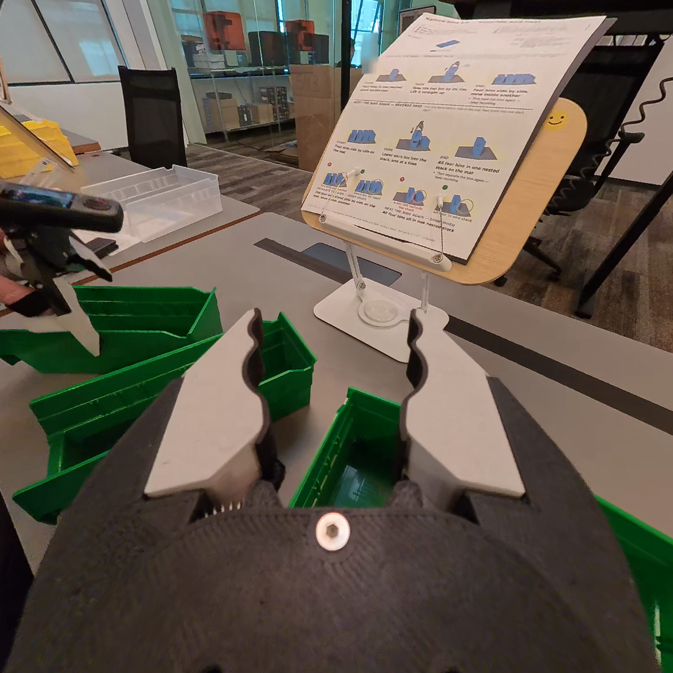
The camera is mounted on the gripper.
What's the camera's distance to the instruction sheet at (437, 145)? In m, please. 0.386 m
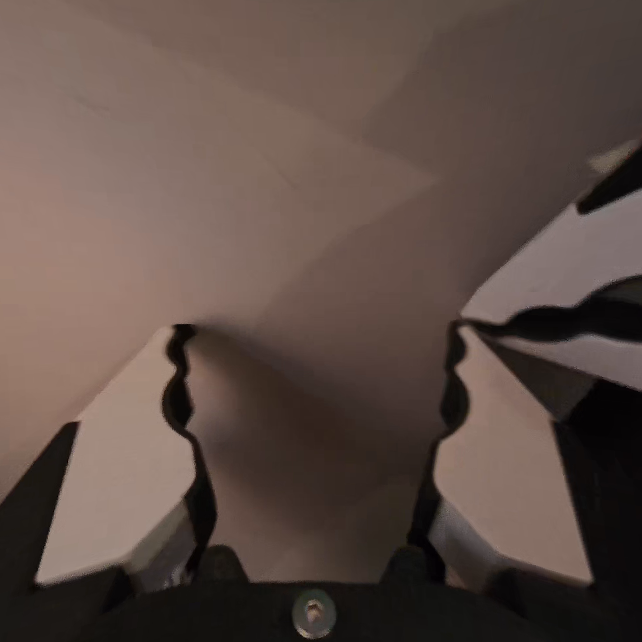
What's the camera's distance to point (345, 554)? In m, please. 0.157 m
